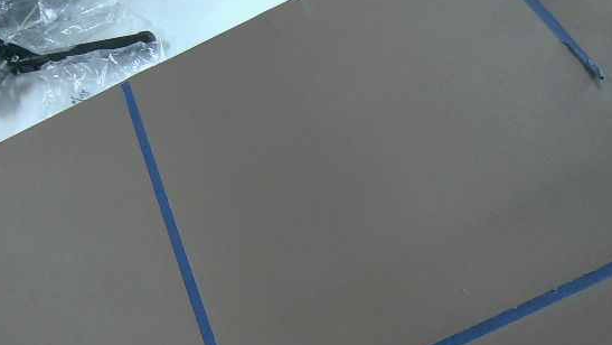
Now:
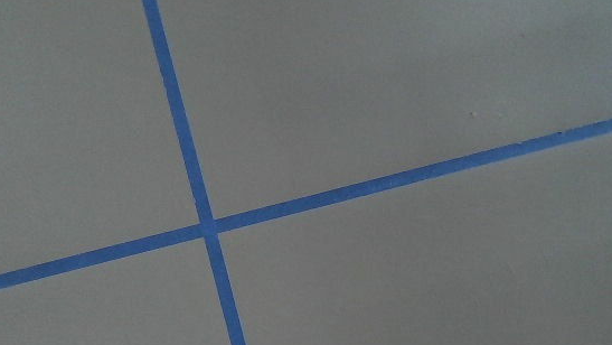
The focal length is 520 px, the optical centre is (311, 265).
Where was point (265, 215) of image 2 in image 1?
out of view
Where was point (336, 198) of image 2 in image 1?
out of view
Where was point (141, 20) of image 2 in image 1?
[176, 274]
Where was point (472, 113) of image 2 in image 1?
[462, 290]
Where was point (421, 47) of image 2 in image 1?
[403, 245]
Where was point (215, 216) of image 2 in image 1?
out of view
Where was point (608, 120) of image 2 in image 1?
[597, 269]
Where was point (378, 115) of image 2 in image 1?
[377, 310]
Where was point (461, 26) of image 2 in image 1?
[434, 220]
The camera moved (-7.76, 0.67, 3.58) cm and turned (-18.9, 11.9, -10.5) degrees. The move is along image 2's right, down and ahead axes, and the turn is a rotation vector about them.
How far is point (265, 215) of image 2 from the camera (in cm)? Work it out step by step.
Match in image 1: out of view, so can't triangulate
Depth: about 37.4 cm
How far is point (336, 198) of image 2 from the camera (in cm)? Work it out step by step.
Match in image 1: out of view, so can't triangulate
Depth: about 37.6 cm
